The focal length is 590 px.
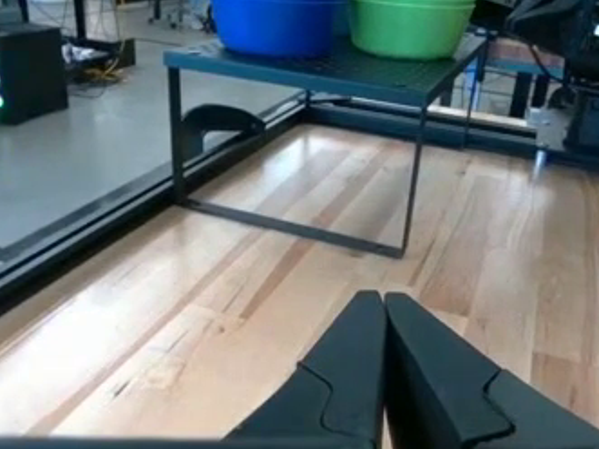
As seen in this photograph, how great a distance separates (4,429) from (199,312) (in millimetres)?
131

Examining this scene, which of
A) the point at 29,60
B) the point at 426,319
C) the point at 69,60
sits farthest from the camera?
the point at 69,60

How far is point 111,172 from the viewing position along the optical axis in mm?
2518

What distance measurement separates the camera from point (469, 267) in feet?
1.516

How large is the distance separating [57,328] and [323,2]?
0.988 feet

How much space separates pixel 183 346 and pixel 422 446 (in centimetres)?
30.2

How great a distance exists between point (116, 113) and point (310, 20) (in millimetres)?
2999

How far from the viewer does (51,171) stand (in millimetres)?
2516

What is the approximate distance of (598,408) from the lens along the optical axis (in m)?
0.324

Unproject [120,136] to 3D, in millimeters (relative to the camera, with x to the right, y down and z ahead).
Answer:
(-871, -429, 2932)

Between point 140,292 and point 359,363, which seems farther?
point 140,292

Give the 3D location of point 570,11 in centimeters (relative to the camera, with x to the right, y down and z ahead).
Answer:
(23.8, -18.6, 49.7)

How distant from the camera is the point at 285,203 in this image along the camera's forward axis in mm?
553

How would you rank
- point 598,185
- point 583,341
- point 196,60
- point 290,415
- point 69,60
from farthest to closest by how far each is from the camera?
1. point 69,60
2. point 598,185
3. point 196,60
4. point 583,341
5. point 290,415

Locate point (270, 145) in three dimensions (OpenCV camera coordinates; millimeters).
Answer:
(-33, -92, 692)

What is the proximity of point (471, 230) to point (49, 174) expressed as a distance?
7.591 feet

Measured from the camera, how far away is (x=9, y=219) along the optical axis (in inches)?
83.56

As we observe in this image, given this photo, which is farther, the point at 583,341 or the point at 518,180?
the point at 518,180

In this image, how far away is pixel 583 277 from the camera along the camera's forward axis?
45.2 cm

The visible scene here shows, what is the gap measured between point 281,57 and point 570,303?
0.293 m

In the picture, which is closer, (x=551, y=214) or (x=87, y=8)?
(x=551, y=214)

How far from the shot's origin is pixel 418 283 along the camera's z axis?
43.6 cm

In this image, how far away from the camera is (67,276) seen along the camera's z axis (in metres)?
0.426
